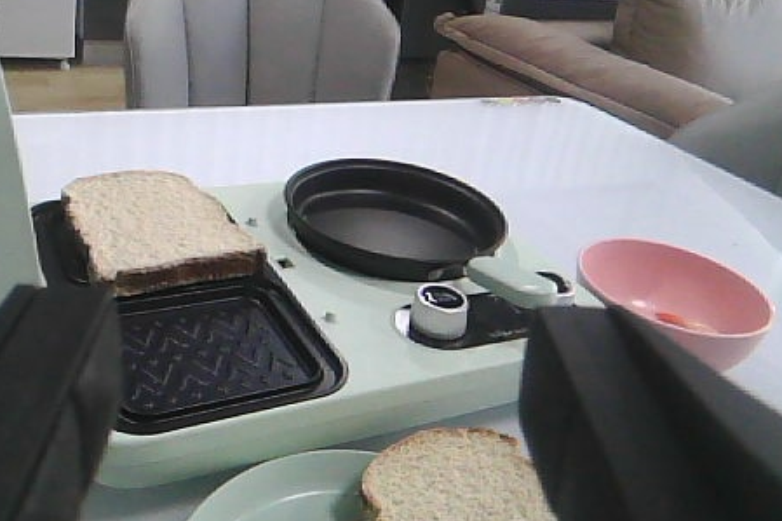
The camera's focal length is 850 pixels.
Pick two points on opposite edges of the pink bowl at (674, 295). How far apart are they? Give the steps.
Real size ≈ 13.5 cm
Edges: (594, 243), (761, 340)
Size in pixels = sqrt((761 - 594)^2 + (340 - 243)^2) = 193 px
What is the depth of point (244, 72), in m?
1.525
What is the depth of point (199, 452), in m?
0.415
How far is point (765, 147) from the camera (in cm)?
106.6
